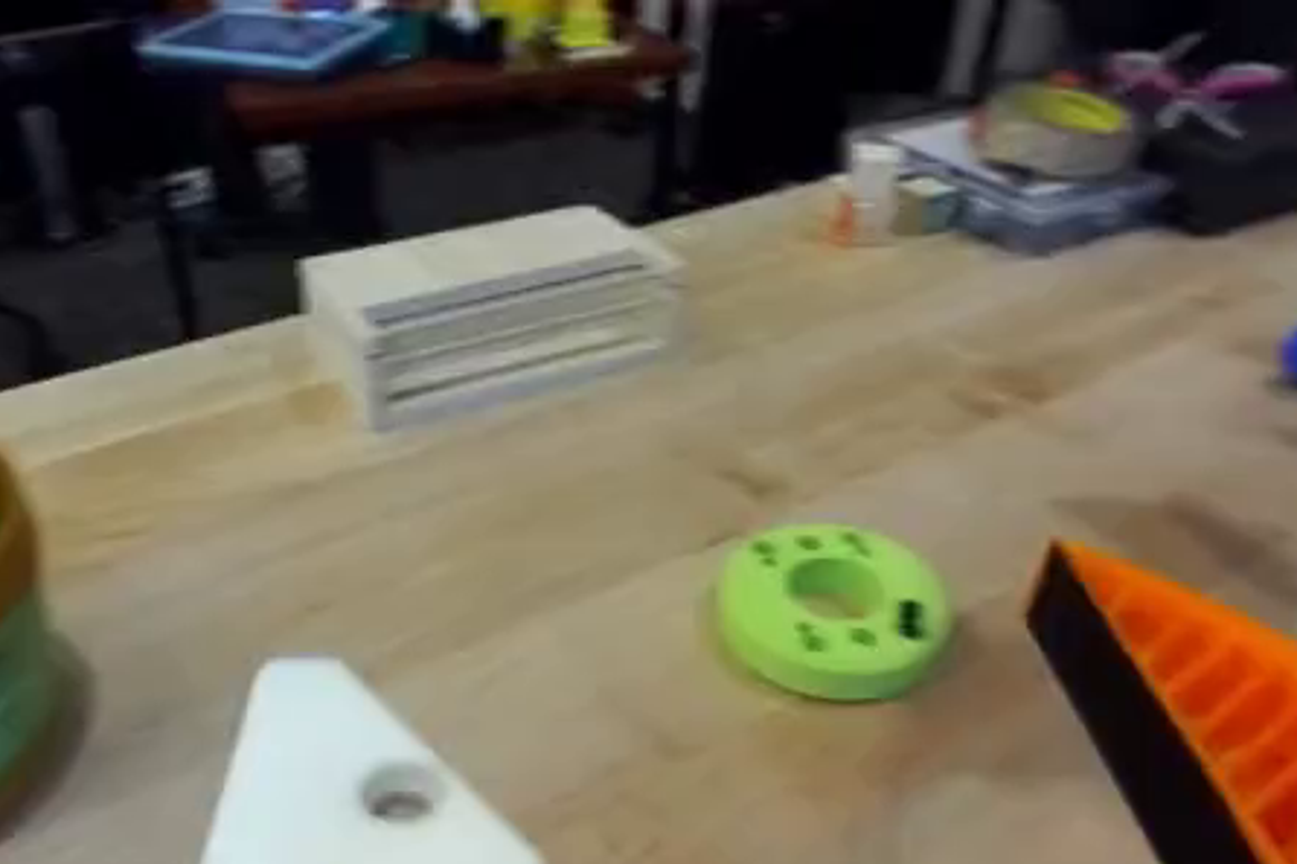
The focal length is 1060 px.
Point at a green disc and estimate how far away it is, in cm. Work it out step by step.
Location: (830, 594)
Endpoints: (719, 612), (949, 612)
Size in the image = 949 - 719 = 230 px
True size ≈ 8.6 cm
Depth = focal length × true size / size in the image = 1060 × 8.6 / 230 = 39.6 cm
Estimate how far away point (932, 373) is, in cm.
58.5
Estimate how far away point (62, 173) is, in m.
2.954
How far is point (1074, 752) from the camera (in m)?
0.372
